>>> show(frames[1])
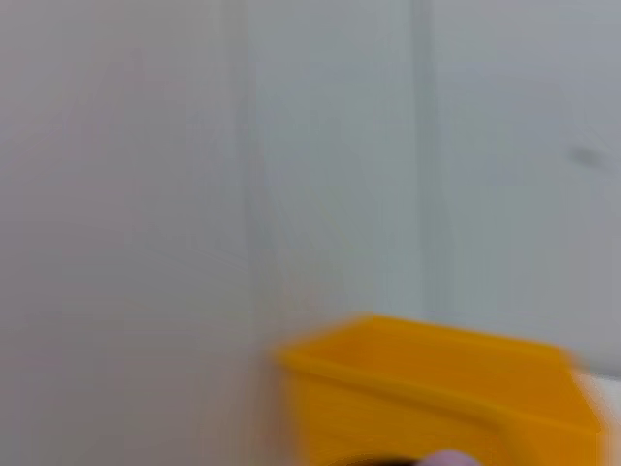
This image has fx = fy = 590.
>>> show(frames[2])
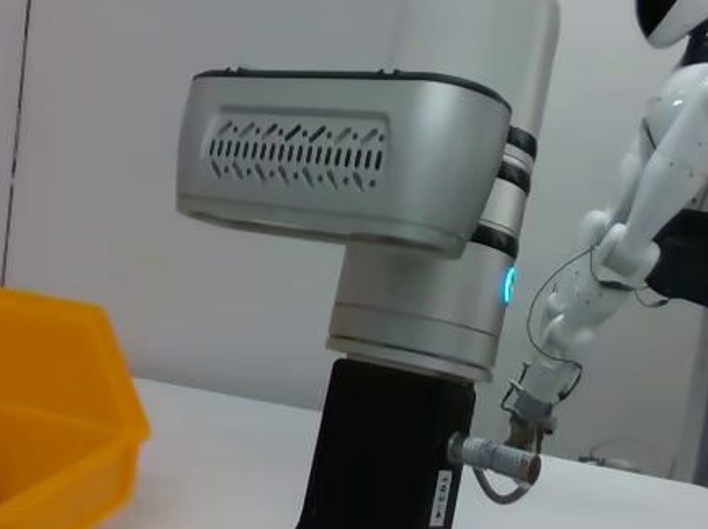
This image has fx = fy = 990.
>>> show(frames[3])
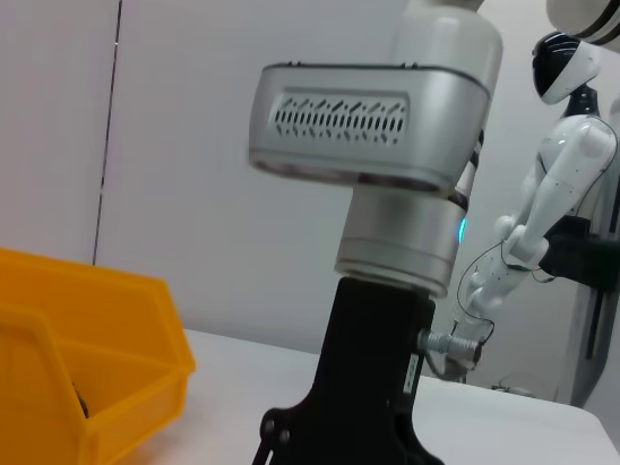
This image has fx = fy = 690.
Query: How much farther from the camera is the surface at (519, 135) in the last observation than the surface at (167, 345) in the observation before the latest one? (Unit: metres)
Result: 1.397
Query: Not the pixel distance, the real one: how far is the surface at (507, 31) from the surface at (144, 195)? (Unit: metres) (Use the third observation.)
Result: 1.731
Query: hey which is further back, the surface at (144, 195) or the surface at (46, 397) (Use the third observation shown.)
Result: surface at (144, 195)
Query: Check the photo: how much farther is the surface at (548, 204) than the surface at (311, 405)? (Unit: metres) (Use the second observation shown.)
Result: 1.455
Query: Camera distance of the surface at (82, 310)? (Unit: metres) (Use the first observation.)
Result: 0.357
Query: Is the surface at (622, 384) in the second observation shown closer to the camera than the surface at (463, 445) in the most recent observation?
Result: No.
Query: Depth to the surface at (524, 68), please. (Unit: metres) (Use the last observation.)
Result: 2.214
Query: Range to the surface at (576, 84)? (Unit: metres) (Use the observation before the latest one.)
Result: 2.225
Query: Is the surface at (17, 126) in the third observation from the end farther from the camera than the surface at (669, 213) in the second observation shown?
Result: No.
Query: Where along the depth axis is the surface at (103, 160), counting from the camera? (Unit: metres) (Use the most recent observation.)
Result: 0.846
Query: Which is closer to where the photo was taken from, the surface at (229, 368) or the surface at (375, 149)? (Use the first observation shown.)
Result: surface at (229, 368)
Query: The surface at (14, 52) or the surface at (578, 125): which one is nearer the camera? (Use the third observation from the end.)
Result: surface at (14, 52)
